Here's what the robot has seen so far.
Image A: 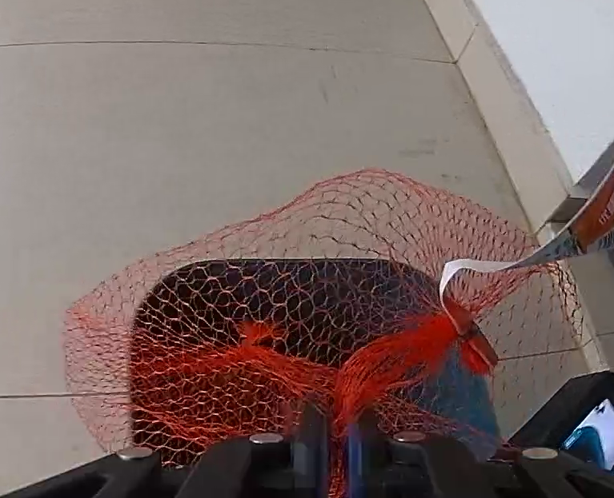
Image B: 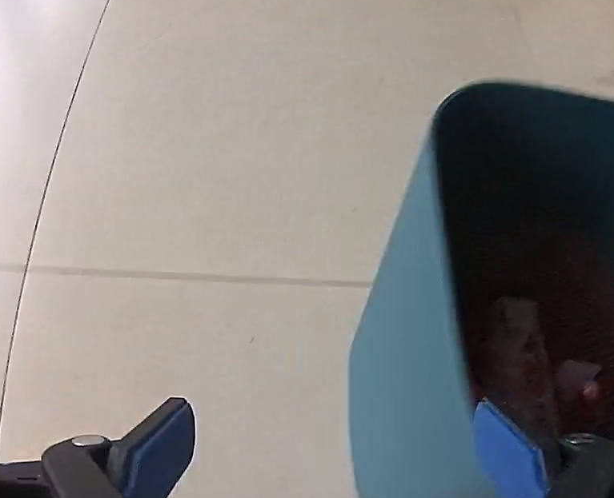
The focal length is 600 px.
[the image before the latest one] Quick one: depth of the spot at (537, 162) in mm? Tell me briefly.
831 mm, roughly.
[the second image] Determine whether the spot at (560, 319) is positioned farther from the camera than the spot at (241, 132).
no
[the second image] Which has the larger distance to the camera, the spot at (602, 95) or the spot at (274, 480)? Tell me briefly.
The spot at (602, 95).
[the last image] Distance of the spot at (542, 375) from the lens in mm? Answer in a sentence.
It's roughly 432 mm from the lens.
